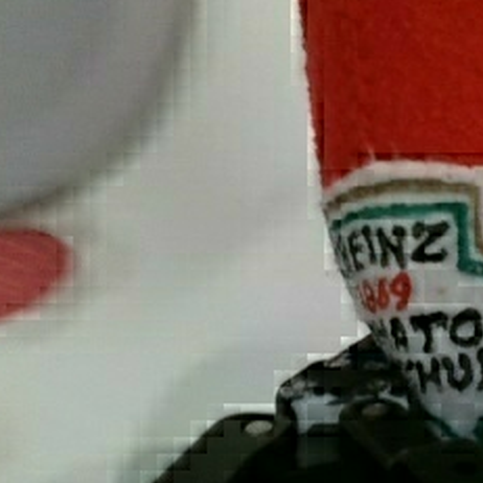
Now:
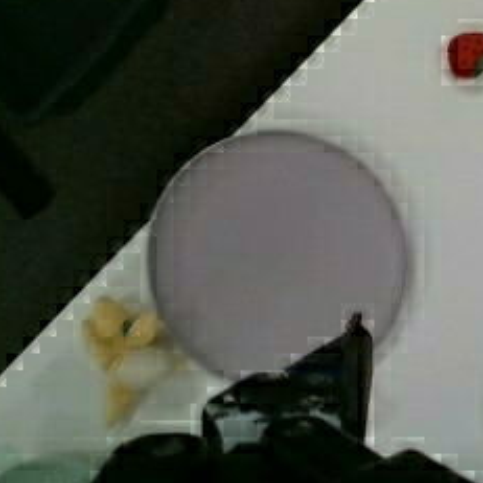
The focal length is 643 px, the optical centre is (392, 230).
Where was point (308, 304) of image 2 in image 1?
out of view
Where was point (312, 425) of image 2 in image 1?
on the gripper
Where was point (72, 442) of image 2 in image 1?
out of view
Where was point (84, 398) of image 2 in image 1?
out of view
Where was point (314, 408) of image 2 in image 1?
on the gripper
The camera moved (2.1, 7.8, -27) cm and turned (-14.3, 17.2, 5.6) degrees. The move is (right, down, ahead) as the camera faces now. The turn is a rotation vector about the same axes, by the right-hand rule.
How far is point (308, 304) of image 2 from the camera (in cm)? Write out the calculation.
In image 1: out of view, so can't triangulate
Depth by eye ≈ 53.5 cm
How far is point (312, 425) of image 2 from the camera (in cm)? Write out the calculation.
In image 1: it moves with the camera, so can't triangulate
Depth by eye ≈ 10.2 cm
